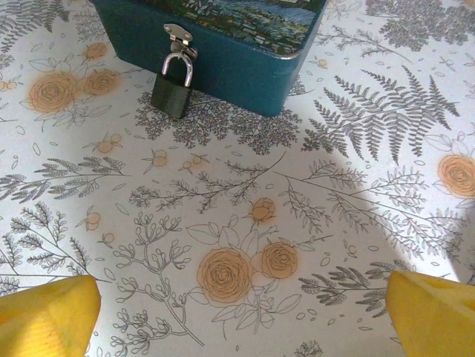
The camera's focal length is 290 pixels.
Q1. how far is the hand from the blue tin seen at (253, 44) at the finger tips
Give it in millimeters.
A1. 158 millimeters

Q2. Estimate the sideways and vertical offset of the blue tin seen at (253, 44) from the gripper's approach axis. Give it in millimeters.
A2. 9 millimeters to the right, 71 millimeters up

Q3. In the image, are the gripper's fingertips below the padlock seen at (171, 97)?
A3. yes

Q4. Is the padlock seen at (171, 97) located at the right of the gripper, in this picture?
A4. no

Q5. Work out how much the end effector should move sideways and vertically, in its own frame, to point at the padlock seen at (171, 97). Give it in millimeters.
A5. 56 millimeters to the left, 32 millimeters up

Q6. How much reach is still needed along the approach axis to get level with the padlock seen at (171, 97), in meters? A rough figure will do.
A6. 0.17 meters

